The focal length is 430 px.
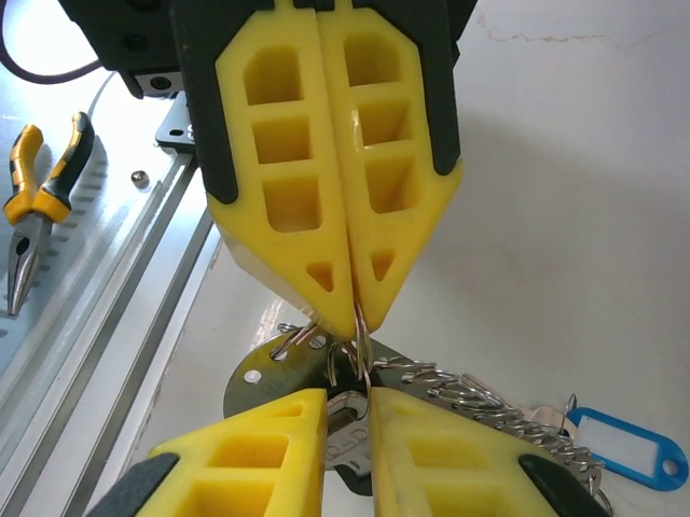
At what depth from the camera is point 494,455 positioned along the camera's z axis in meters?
0.064

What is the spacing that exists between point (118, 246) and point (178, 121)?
10.7 centimetres

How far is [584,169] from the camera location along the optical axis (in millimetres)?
261

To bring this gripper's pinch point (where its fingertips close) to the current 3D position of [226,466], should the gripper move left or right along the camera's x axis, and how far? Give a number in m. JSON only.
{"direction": "left", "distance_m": 0.020}

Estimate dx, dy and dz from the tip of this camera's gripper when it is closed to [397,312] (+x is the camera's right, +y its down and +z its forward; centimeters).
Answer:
(2.7, -0.5, 13.0)

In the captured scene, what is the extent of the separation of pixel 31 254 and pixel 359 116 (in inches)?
9.71

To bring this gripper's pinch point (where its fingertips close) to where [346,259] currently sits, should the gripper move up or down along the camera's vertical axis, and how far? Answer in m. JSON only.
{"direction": "up", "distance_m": 0.034}

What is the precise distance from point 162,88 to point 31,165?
0.246 m

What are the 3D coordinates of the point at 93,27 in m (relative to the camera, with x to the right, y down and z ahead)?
(-0.057, -0.053, 0.096)

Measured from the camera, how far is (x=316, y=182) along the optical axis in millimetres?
81

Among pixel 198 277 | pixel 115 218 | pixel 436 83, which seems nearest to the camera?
pixel 436 83

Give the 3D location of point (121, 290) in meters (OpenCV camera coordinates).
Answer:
(-0.130, 0.019, 0.247)

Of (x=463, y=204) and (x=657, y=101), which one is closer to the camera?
(x=463, y=204)

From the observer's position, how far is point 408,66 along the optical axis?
8.4cm

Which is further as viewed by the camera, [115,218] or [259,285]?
[115,218]

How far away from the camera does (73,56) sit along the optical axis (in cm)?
38.2

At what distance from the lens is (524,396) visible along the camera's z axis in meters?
0.195

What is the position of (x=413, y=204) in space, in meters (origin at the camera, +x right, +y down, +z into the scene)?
(0.015, -0.011, 0.087)

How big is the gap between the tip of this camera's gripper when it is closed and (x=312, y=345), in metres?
0.033

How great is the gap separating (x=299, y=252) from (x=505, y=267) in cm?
17.9

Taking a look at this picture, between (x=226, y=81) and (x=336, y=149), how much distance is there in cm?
2.4

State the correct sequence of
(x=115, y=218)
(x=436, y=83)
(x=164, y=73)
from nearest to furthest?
(x=436, y=83), (x=164, y=73), (x=115, y=218)

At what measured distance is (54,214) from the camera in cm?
26.4

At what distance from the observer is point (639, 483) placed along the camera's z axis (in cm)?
17.4

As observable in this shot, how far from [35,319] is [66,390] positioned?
52mm

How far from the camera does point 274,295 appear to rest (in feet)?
0.775

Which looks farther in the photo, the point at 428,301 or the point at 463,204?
the point at 463,204
